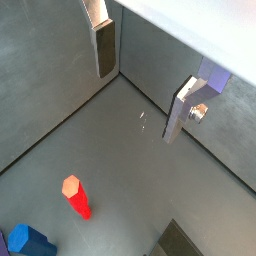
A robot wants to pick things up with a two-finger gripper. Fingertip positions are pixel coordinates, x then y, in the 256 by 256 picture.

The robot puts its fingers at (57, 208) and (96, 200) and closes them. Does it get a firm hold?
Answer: Yes

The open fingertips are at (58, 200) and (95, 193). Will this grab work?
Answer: Yes

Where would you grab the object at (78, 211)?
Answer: [[63, 212], [90, 183]]

